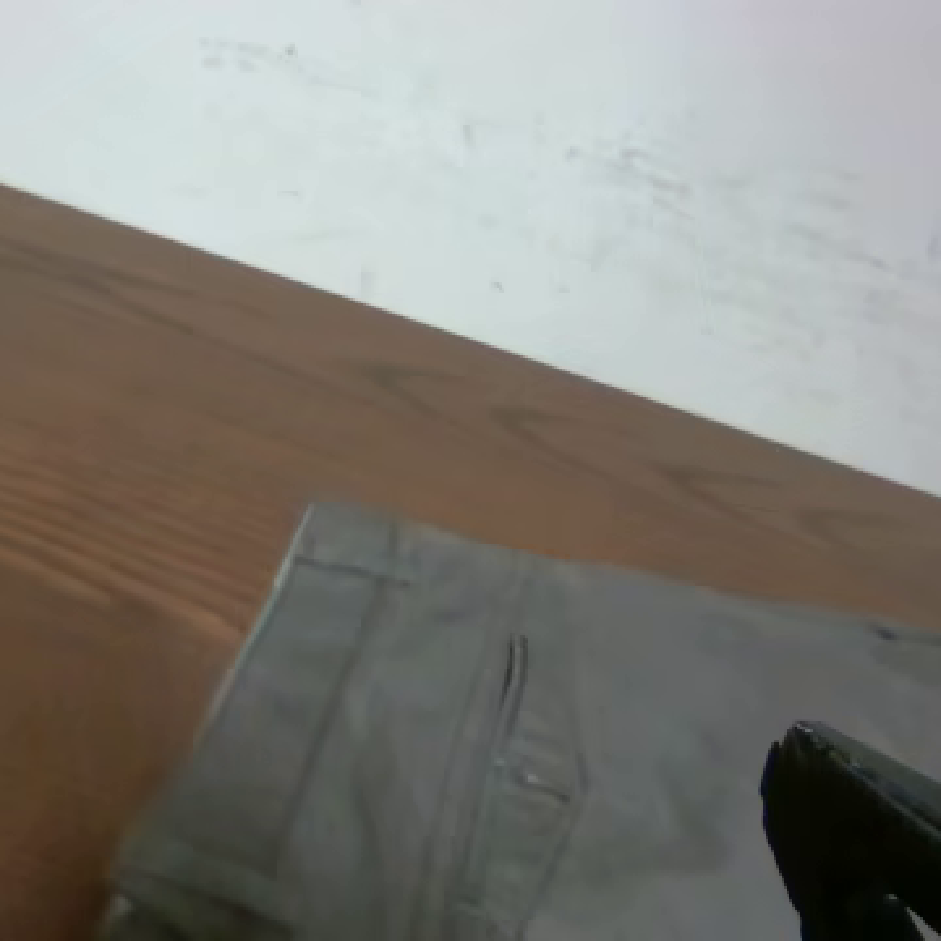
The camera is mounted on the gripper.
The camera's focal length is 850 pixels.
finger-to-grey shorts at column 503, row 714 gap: 24.4 cm.
